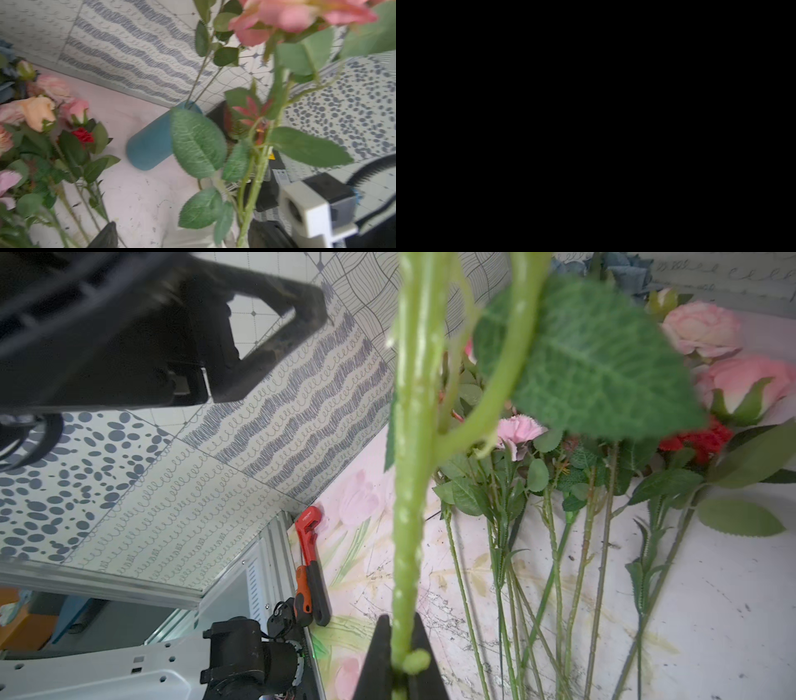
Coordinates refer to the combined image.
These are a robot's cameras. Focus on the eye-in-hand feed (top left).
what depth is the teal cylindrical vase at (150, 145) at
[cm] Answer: 43.3
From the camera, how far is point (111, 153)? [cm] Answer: 45.9
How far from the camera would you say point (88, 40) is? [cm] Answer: 43.4
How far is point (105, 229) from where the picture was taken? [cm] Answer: 8.4
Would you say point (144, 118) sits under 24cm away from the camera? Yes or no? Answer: no
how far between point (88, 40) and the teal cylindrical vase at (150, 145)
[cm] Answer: 27.9
